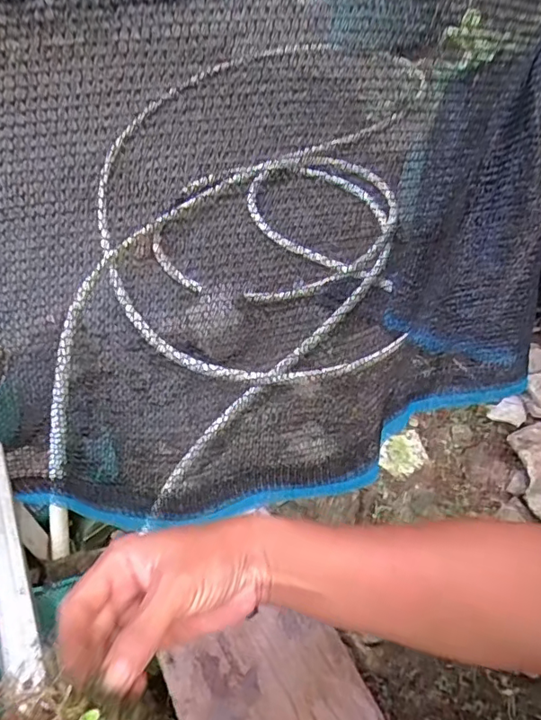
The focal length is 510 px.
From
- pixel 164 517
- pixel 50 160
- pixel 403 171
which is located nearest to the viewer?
pixel 50 160

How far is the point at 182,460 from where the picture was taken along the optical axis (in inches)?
20.18

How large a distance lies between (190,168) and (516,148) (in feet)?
1.364

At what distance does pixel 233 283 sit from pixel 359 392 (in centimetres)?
20.3

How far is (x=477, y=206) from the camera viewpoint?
64.5 centimetres

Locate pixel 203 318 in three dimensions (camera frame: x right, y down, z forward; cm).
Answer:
(-6.1, -3.8, 46.5)

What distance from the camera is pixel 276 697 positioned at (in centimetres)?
48.7

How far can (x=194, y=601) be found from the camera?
269 mm

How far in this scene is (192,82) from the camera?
376mm

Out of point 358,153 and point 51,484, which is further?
point 51,484

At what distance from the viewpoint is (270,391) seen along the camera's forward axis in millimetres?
516

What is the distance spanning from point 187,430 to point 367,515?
0.315 meters

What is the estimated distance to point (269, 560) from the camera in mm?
304

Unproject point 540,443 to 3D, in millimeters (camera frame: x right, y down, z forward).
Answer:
(362, 113, 683)

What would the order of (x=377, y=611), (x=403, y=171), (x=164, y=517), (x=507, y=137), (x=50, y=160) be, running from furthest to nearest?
(x=507, y=137) → (x=164, y=517) → (x=403, y=171) → (x=50, y=160) → (x=377, y=611)

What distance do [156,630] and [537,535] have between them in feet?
0.756

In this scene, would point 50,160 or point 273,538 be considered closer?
point 273,538

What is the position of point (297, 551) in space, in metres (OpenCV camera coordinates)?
(0.017, 0.116, 0.307)

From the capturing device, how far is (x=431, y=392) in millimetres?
724

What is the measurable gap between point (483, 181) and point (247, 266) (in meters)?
0.356

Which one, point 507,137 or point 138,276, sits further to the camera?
point 507,137

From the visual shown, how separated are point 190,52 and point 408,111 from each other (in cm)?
19.8

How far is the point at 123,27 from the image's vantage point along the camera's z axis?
13.76 inches
